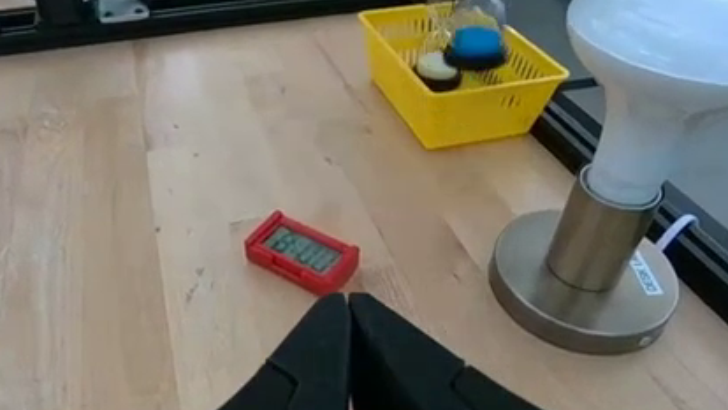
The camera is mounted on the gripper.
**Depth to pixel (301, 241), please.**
13.6 inches.

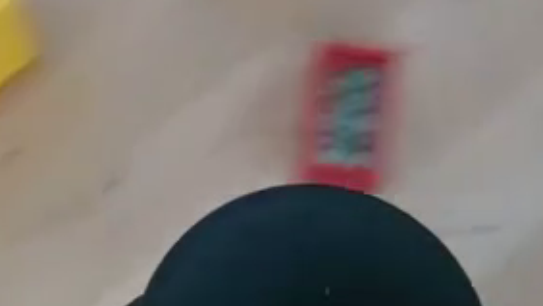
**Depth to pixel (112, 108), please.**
11.2 inches.

